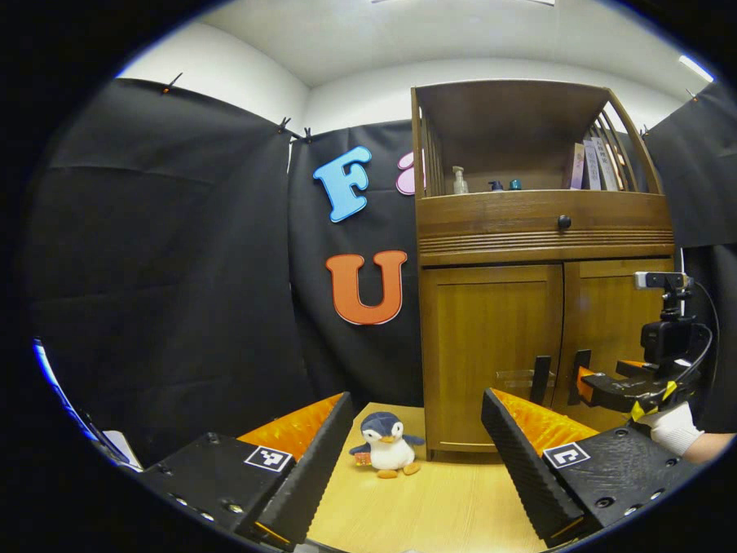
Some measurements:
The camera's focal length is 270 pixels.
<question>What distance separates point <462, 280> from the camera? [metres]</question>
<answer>0.409</answer>
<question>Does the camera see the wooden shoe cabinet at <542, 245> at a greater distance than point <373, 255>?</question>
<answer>No</answer>
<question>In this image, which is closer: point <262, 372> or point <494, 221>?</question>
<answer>point <494, 221></answer>
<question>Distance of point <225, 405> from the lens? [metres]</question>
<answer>0.747</answer>
